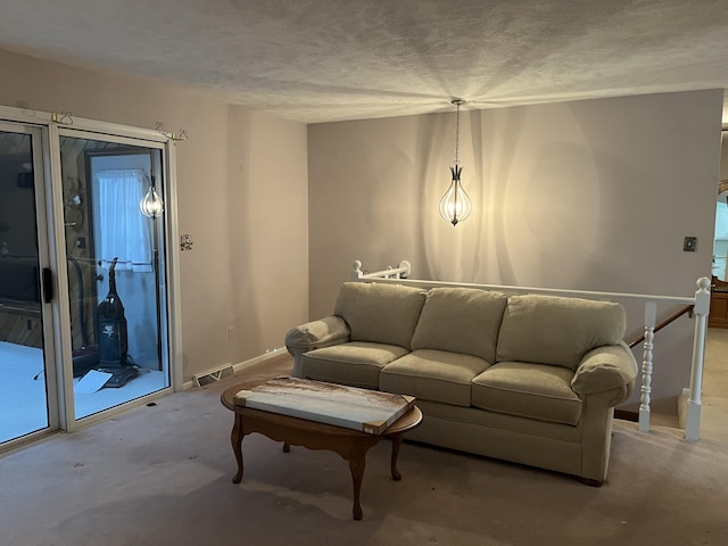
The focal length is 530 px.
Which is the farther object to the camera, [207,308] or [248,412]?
[207,308]

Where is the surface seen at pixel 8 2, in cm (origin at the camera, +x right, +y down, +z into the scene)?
(-151, -115, 225)

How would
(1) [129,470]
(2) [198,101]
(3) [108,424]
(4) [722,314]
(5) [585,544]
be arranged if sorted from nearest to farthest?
1. (5) [585,544]
2. (1) [129,470]
3. (3) [108,424]
4. (2) [198,101]
5. (4) [722,314]

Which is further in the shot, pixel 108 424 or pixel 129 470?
pixel 108 424

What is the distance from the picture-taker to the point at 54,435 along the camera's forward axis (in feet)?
10.9

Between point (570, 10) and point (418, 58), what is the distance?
97 centimetres

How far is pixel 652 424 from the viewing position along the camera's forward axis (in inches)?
157

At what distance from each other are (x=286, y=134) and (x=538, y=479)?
3857 mm

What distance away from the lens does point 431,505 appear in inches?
101

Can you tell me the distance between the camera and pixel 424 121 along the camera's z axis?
4.99 m

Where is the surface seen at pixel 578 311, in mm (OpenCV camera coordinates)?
(1320, 235, 3270)

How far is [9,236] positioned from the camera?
3.11m

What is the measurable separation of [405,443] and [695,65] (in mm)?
2934

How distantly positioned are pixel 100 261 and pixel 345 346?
182cm

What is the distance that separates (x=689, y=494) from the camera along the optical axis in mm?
2664

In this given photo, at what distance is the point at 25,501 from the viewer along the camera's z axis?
257 centimetres

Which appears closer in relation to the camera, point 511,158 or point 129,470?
point 129,470

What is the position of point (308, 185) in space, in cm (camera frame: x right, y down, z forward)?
(-58, -92, 562)

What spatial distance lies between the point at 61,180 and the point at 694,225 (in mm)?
4493

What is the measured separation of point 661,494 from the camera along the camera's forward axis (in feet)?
8.73

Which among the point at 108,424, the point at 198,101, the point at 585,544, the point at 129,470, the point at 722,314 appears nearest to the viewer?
the point at 585,544

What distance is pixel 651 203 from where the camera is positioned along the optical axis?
420 centimetres

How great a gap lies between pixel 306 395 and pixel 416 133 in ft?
10.3
